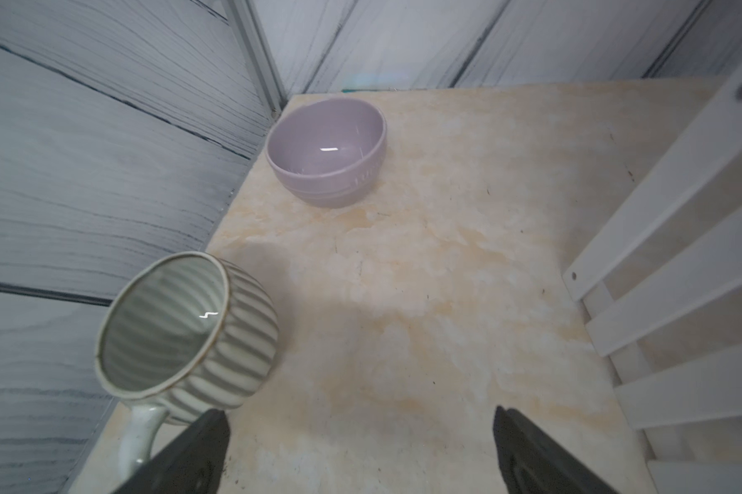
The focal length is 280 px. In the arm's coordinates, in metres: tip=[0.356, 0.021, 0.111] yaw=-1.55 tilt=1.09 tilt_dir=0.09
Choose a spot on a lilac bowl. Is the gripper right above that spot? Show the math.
Lilac bowl: at (327, 152)
Going straight down, the gripper lands at: (373, 439)
Offset right in the image ≈ -0.037 m
Offset up in the image ≈ 0.256 m
Image right, in the arm's axes = (cos(yaw), sin(yaw)) = (cos(-1.55), sin(-1.55)) = (0.021, -1.000)
Image up, in the arm's axes = (-sin(yaw), cos(yaw)) = (1.000, 0.021)
Move = offset right × image right + offset up × image up = -0.037 × (0.021, -1.000) + 0.256 × (1.000, 0.021) = (0.255, 0.042) m
Goal = tip + move = (0.356, 0.021) + (0.255, 0.042) = (0.611, 0.063) m
Distance to move = √(0.255² + 0.042²) = 0.258 m
Lined up (within 0.02 m)? 0.258 ≥ 0.02, so no
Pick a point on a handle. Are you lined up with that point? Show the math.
Handle: at (141, 436)
Going straight down, the gripper lands at: (373, 439)
Offset right in the image ≈ -0.109 m
Offset up in the image ≈ -0.002 m
Image right, in the arm's axes = (cos(yaw), sin(yaw)) = (cos(-1.55), sin(-1.55)) = (0.021, -1.000)
Image up, in the arm's axes = (-sin(yaw), cos(yaw)) = (1.000, 0.021)
Move = offset right × image right + offset up × image up = -0.109 × (0.021, -1.000) + (-0.002) × (1.000, 0.021) = (-0.004, 0.109) m
Goal = tip + move = (0.356, 0.021) + (-0.004, 0.109) = (0.352, 0.130) m
Distance to move = √((-0.004)² + 0.109²) = 0.109 m
Lined up (within 0.02 m)? 0.109 ≥ 0.02, so no
